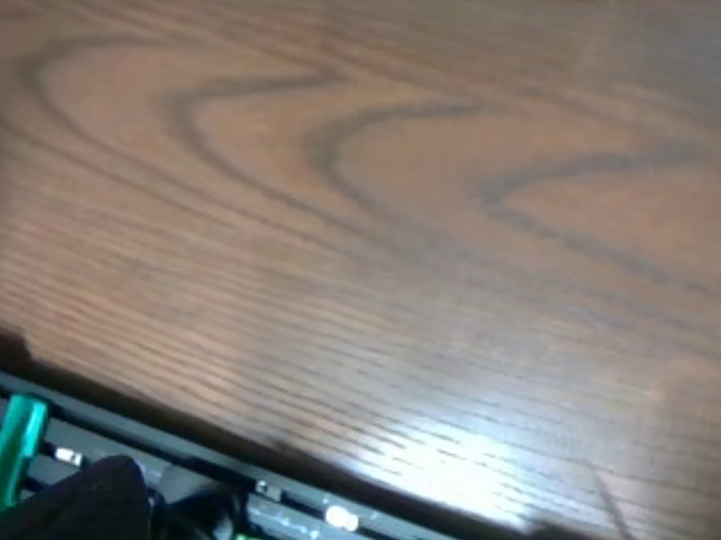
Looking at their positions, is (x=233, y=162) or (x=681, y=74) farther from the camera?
(x=233, y=162)

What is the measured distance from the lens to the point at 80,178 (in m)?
0.47

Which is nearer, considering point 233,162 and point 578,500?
point 578,500

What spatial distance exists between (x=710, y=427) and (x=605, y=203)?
0.385ft

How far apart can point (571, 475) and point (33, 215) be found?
13.69 inches

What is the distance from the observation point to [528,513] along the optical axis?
35.1 cm

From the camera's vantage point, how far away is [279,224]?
0.42 m

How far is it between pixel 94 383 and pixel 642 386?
0.990 ft

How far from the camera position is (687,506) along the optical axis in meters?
0.32

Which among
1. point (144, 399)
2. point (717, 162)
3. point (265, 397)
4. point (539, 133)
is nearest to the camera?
point (717, 162)

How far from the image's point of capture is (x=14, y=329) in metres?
0.48

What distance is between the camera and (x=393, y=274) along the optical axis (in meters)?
0.39

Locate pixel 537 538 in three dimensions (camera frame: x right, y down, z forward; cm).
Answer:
(8.5, 12.8, 34.8)

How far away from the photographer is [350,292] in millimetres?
398

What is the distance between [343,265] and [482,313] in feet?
0.26

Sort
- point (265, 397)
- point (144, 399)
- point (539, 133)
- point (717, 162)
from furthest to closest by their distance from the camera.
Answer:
point (144, 399), point (265, 397), point (539, 133), point (717, 162)

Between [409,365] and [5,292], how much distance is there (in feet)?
0.84

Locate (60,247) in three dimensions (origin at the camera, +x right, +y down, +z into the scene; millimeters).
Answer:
(-172, -14, 471)

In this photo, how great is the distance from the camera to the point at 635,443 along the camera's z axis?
335 mm

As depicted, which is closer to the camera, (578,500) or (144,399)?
(578,500)

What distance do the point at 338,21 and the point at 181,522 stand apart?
0.27 metres

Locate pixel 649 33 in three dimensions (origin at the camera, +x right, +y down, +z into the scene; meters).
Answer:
(0.146, -0.120, 0.351)

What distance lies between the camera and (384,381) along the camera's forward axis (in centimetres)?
38.6
